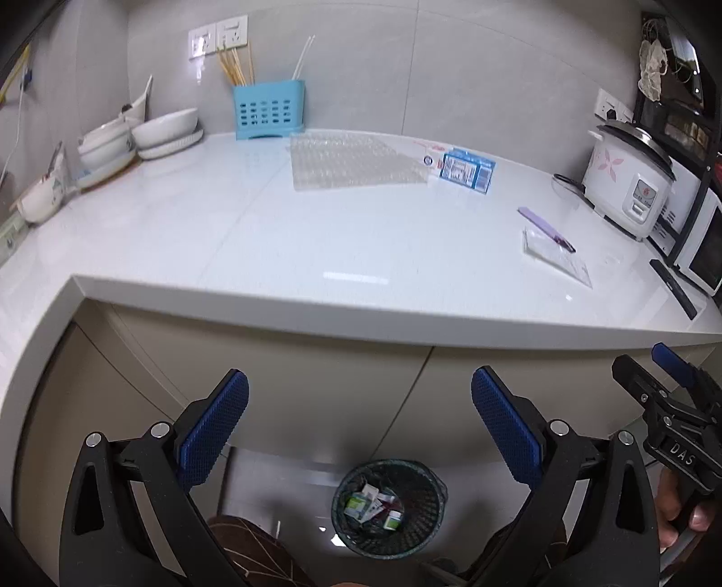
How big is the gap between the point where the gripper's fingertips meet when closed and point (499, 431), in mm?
72

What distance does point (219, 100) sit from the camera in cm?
50.6

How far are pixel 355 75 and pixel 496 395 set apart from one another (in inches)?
25.95

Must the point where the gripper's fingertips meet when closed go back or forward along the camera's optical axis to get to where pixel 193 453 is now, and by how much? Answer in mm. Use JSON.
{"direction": "back", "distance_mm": 71}

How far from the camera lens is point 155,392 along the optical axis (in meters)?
0.396

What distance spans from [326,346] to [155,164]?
1.848ft

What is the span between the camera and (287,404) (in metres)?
0.383

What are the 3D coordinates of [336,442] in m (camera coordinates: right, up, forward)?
(-0.045, -0.298, 0.516)

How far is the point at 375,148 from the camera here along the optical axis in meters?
0.475

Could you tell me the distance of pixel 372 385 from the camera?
1.035 feet

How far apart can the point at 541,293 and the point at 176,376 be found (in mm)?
504

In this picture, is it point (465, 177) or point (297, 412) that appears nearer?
point (465, 177)

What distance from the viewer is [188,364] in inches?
12.77

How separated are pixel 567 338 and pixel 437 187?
0.264 meters

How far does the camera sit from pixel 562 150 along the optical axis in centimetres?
52.0

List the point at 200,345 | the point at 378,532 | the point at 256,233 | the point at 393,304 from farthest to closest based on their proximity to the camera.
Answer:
the point at 378,532 > the point at 200,345 > the point at 256,233 > the point at 393,304

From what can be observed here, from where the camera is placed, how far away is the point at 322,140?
0.500 m

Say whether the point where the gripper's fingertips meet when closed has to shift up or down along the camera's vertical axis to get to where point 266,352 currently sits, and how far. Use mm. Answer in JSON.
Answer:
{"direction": "down", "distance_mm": 23}

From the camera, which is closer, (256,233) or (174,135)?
(256,233)

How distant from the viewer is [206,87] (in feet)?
1.554

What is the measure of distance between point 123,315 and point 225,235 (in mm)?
192

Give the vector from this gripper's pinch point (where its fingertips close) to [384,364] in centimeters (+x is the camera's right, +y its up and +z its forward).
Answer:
(2.7, -3.5, 14.9)

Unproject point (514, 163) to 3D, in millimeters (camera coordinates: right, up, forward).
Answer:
(398, 340, 569)

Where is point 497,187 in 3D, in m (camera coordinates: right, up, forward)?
(0.236, 0.186, 0.404)

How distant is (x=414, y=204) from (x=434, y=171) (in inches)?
5.01

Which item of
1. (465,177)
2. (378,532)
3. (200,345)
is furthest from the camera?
(378,532)
